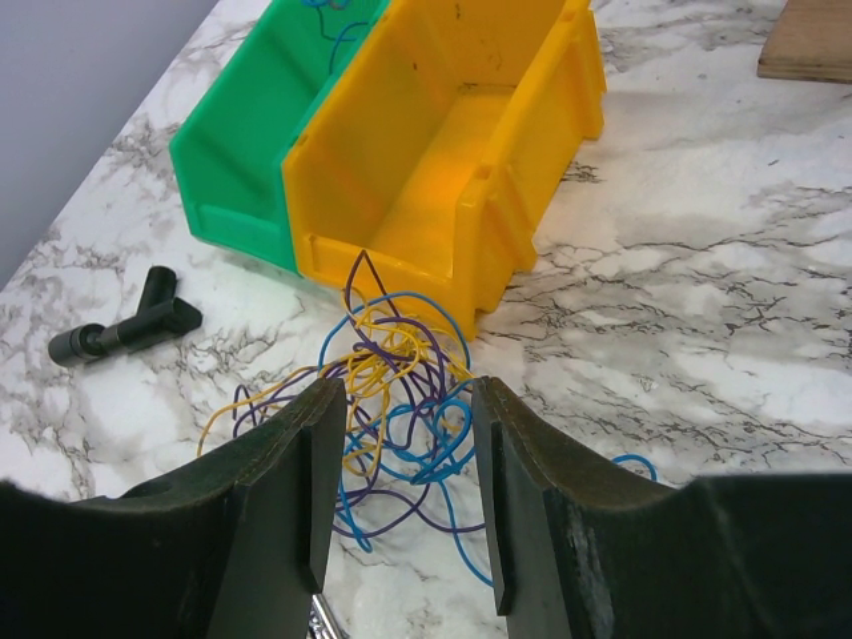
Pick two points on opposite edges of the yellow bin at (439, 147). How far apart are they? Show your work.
Real span ~ 12.9 cm
Edge pixels: (339, 83), (552, 192)
Span in the image = sqrt((552 - 339)**2 + (192 - 83)**2) = 239 px
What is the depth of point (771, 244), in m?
0.230
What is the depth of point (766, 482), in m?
0.034
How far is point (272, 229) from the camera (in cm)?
30.8
